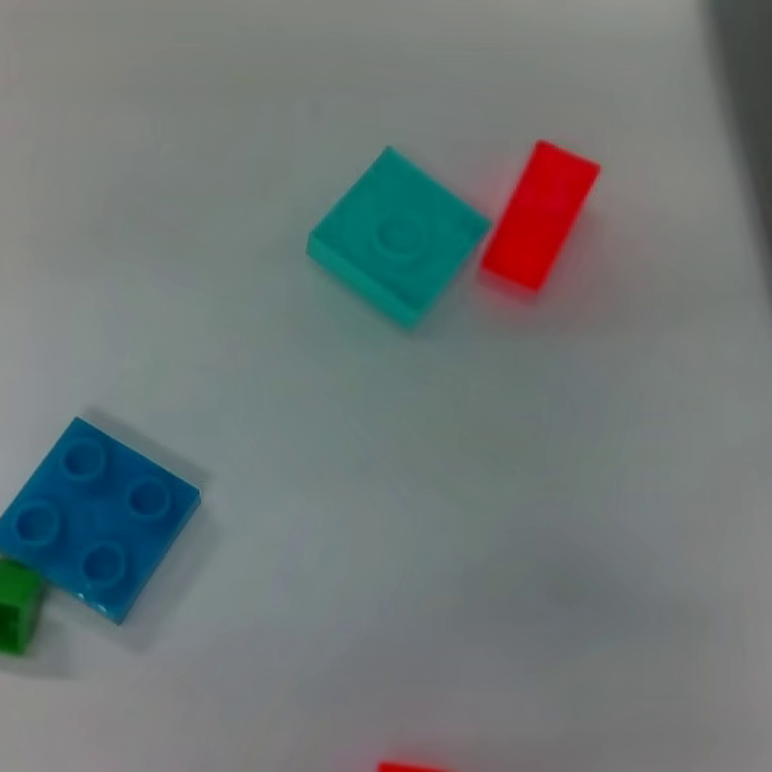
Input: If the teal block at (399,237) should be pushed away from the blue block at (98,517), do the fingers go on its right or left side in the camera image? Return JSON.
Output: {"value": "left"}
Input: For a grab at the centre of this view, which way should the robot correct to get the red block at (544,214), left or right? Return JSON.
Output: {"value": "right"}
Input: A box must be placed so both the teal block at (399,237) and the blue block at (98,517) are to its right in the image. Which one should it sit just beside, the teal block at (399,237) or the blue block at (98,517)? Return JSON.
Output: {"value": "the blue block"}
